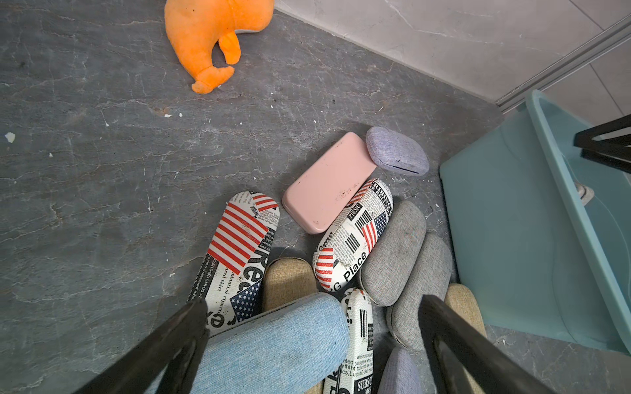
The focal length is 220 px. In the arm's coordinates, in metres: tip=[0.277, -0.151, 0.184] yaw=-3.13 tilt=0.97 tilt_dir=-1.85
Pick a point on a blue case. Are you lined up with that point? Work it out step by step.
Blue case: at (272, 347)
Spot straight below the gripper: (256, 306)
Error right in the image ≈ 0.008 m
Error up in the image ≈ -0.026 m
Image right, in the arm's axes = (cos(yaw), sin(yaw)) = (cos(-3.13), sin(-3.13)) = (-1.000, -0.012)
Image up, in the arm's axes = (-sin(yaw), cos(yaw)) = (0.012, -1.000)
Move = error right · image right + error up · image up = 0.008 · (-1.000, -0.012) + (-0.026) · (0.012, -1.000) = (-0.008, 0.026) m
Target = tip + move = (0.277, -0.151) + (-0.008, 0.026) = (0.269, -0.125) m
Length of the move = √((-0.008)² + 0.026²) = 0.027 m
Lined up (within 0.02 m)? 0.027 ≥ 0.02, so no
